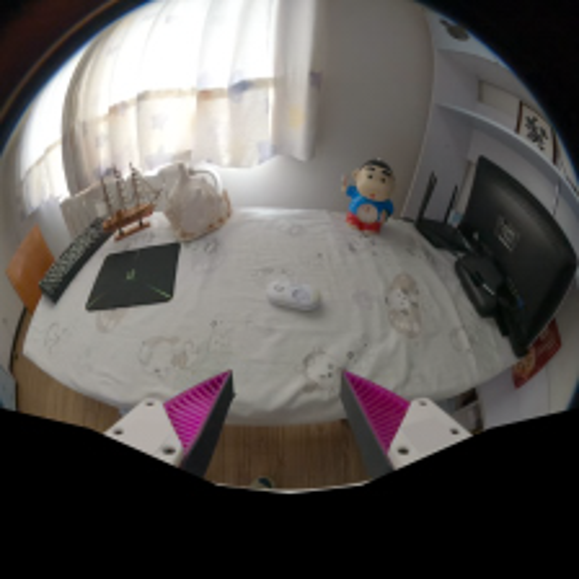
Report the depth value at the worktop located at (246, 350). Give it in millimetres. A rough figure will do. Number only. Answer: 368
I want to know how far pixel (290, 412) is from the camera. Give it in millimetres. A rough figure will do. Number only. Answer: 310
Please compute the straight-line distance between pixel (272, 365) and the dark mouse mat located at (135, 275). Give it in millimetres. A rough figure will do. Number only. Answer: 386
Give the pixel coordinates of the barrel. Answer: not in this picture
